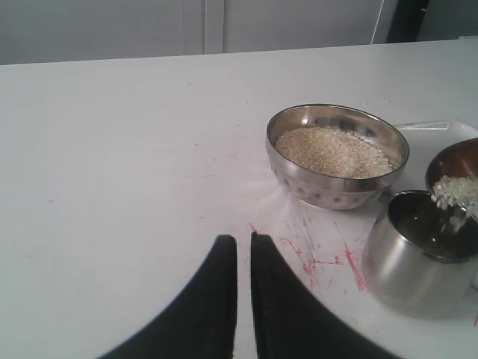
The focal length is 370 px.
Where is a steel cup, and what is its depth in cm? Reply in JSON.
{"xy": [414, 258], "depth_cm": 28.7}
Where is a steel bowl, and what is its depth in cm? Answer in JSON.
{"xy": [336, 180], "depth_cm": 36.6}
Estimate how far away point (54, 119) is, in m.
0.554
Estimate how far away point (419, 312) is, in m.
0.314
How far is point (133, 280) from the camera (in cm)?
34.1
